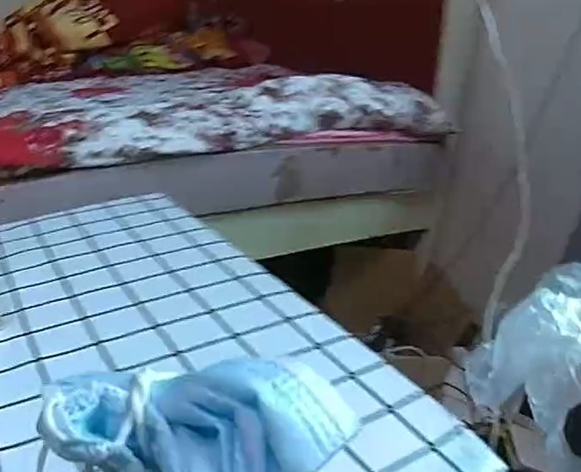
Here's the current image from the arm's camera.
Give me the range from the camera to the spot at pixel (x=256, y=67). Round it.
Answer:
about 148 cm
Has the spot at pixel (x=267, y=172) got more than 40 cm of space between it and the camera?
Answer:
yep
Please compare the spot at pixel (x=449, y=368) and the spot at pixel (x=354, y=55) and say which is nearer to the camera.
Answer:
the spot at pixel (x=449, y=368)
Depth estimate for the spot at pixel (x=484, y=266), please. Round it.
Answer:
about 111 cm
